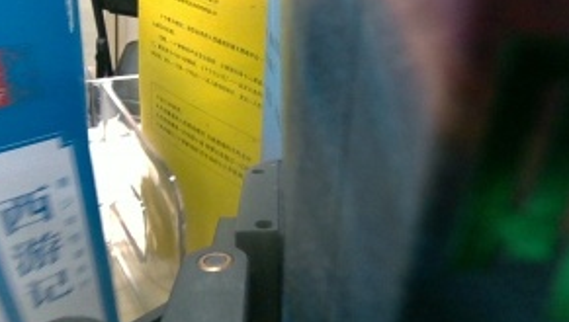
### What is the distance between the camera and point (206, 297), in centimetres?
The depth is 7.2 centimetres.

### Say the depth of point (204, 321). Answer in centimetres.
Approximately 6.7 centimetres.

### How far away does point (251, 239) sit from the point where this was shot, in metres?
About 0.089 metres.

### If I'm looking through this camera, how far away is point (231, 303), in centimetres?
About 7.1 centimetres from the camera.

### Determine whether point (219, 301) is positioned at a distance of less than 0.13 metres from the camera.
Yes

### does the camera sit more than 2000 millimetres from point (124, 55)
No

